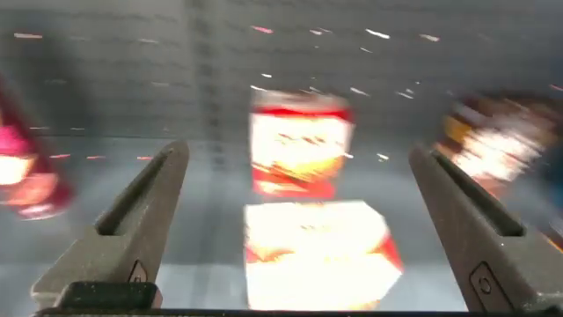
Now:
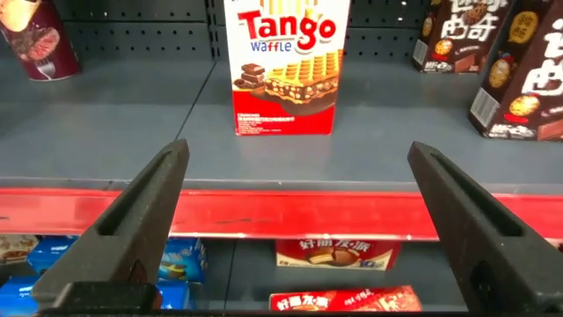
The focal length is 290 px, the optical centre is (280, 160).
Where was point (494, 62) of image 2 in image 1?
hidden
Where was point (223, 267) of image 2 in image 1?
out of view
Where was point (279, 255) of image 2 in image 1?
out of view
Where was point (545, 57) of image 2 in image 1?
out of view
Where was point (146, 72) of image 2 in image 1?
hidden
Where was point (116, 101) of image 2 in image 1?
hidden
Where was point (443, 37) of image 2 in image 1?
hidden
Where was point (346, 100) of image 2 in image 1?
hidden
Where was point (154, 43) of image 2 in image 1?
hidden
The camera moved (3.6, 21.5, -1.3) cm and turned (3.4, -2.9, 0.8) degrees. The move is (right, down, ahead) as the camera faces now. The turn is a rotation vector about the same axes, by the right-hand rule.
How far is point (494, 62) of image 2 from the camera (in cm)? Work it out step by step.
Same point in image 1: hidden, so can't triangulate
Depth: about 28.0 cm
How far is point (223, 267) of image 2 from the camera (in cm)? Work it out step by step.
Same point in image 1: out of view, so can't triangulate
Depth: about 64.5 cm
